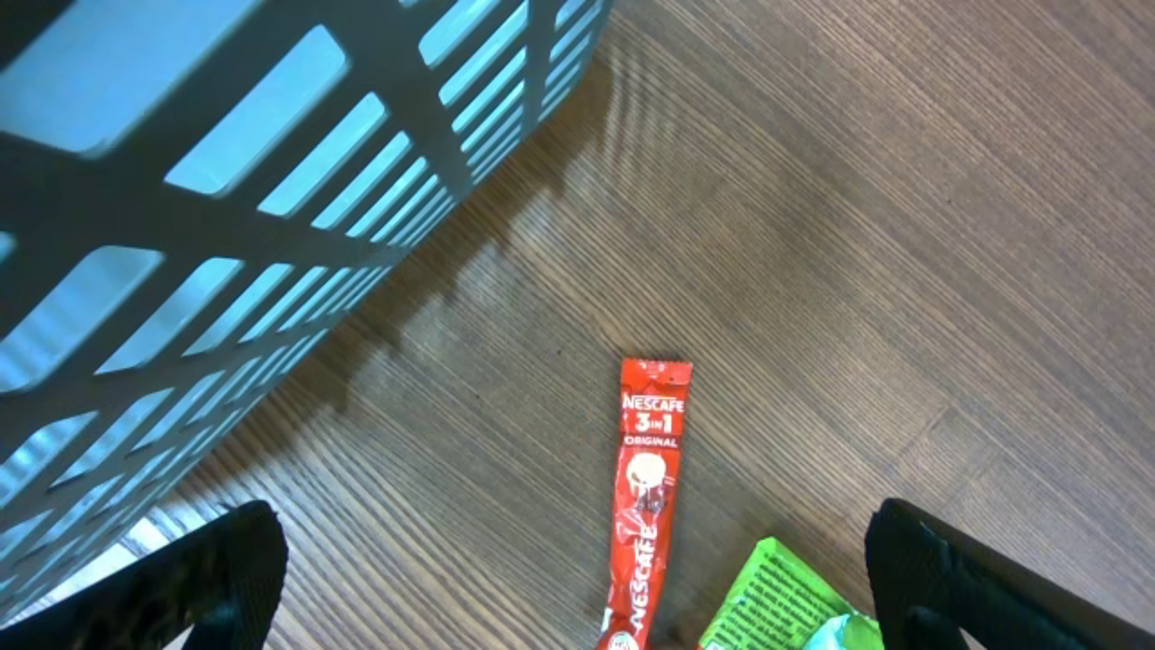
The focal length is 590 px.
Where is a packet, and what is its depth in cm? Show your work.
Position in the image: (656, 380)
Endpoints: (615, 502), (672, 510)
Span in pixels = √((672 − 615)² + (510 − 502)²) = 58 px
True span ≈ 2.8 cm
Depth = focal length × true span ÷ span in pixels = 590 × 2.8 ÷ 58 = 28.5 cm
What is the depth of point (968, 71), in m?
0.298
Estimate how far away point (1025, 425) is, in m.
0.302
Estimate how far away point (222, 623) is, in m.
0.082
